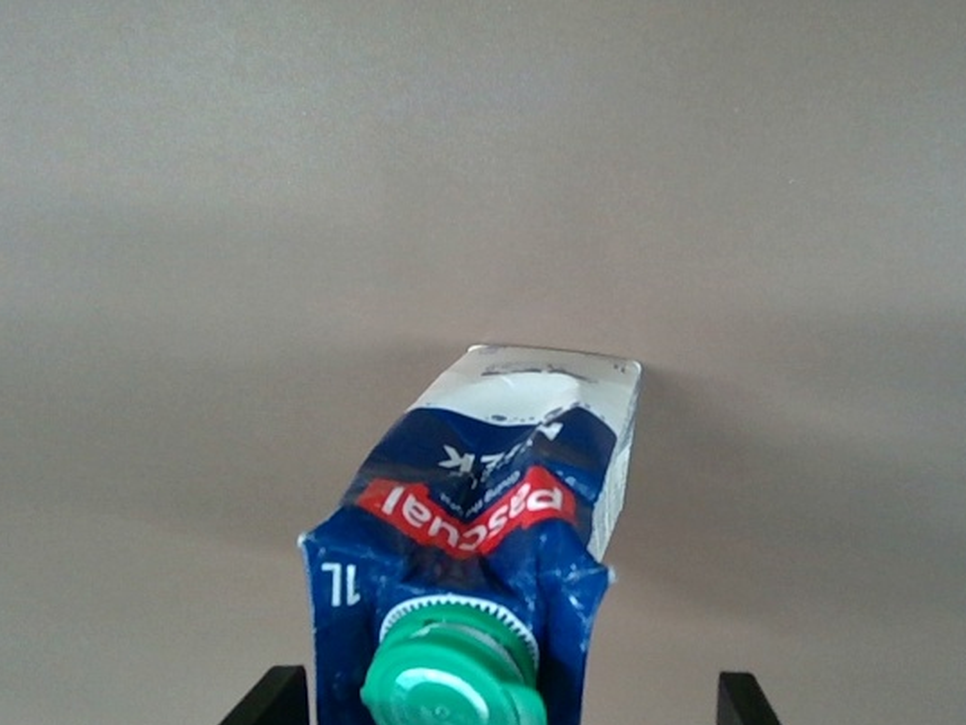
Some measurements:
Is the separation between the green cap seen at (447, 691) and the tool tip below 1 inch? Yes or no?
no
